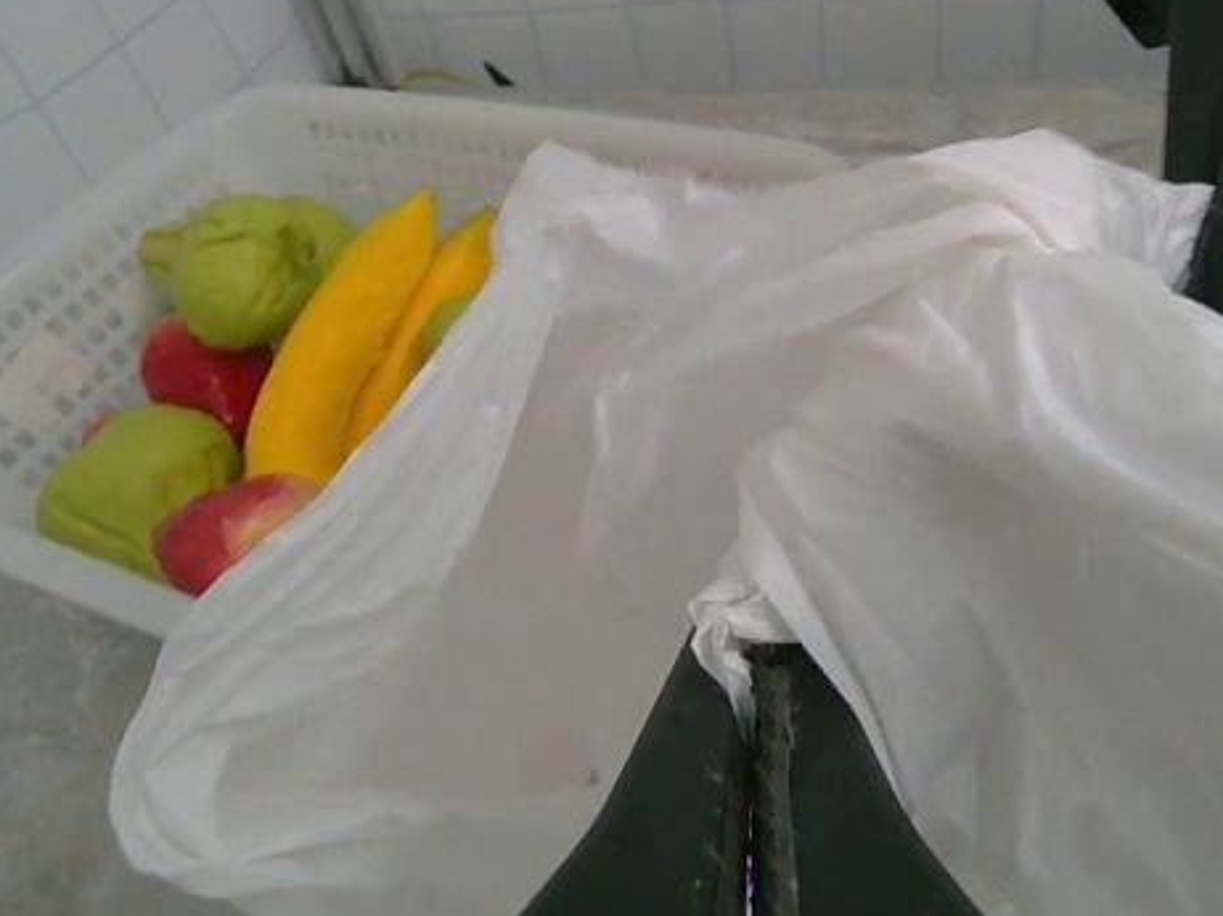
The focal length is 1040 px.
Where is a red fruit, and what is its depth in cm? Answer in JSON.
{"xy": [223, 522], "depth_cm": 31.1}
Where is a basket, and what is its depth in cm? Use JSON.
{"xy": [6, 371], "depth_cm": 43.7}
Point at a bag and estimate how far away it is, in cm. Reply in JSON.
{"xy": [1200, 649], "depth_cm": 9.5}
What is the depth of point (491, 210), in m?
0.490
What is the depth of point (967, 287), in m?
0.102
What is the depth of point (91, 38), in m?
0.590
